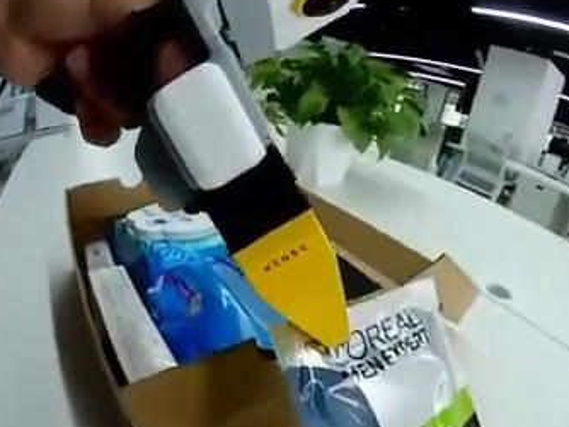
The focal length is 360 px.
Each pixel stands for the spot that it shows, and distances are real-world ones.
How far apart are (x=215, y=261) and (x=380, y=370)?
0.177m

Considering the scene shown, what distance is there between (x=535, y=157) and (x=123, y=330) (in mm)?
5710

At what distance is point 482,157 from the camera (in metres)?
3.036

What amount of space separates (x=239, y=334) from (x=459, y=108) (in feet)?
20.176

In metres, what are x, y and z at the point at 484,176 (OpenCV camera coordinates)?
(1.801, -0.429, 2.963)

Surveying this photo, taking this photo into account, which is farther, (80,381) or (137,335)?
(80,381)

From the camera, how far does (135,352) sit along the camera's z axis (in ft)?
0.534

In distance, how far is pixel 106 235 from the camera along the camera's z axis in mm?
361

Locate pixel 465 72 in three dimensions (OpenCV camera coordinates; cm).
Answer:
(280.9, -256.4, 520.5)

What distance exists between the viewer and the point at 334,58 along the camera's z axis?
619 mm

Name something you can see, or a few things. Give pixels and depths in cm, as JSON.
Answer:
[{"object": "open cardboard shoe box", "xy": [205, 412], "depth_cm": 13.6}, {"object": "potted plant", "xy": [346, 97], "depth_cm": 65.2}]

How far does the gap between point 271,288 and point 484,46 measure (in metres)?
6.108

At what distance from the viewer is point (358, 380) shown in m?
0.108

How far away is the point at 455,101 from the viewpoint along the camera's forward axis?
5.363m

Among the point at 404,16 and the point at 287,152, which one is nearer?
the point at 287,152

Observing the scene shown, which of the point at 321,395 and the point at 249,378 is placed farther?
the point at 249,378

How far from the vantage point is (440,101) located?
5455 mm

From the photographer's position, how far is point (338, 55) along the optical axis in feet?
2.000
